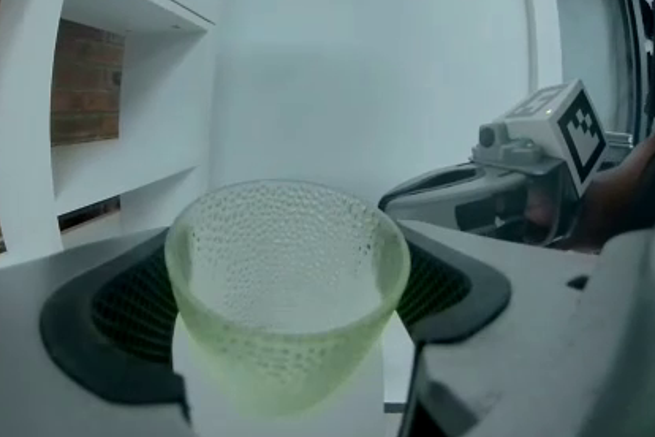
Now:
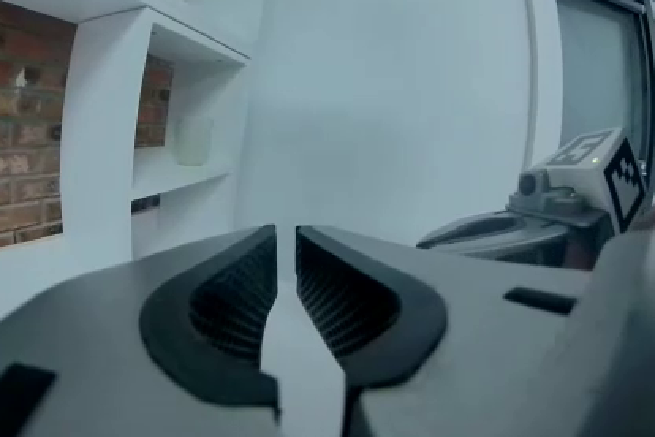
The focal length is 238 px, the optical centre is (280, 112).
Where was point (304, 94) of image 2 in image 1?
[281, 66]
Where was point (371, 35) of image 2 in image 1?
out of view
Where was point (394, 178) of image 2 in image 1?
[389, 157]
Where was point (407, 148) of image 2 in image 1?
[402, 122]
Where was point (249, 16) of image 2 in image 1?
out of view
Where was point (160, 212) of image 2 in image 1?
[123, 217]
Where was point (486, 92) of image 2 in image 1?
[485, 58]
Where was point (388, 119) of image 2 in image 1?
[379, 91]
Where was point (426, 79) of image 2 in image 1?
[420, 45]
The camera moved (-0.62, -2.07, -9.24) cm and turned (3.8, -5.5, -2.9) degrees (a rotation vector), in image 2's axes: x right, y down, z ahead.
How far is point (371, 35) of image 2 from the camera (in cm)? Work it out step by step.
In image 1: out of view, so can't triangulate
Estimated depth: about 60.6 cm
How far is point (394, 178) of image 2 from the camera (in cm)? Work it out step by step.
In image 1: (389, 157)
Lens distortion: too large to triangulate
Estimated depth: about 56.8 cm
